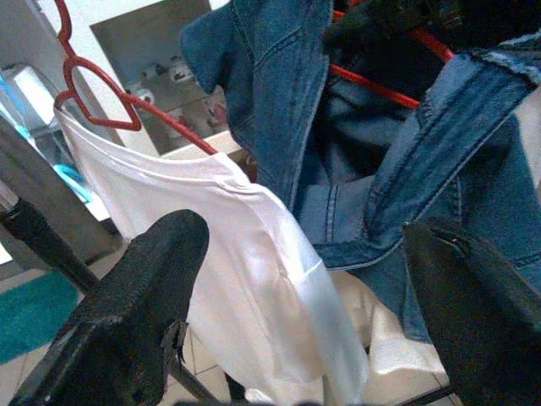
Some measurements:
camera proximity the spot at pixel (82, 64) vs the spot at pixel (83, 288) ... The spot at pixel (82, 64).
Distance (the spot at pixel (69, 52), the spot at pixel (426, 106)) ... 26.7 cm.
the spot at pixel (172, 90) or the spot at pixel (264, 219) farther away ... The spot at pixel (172, 90).
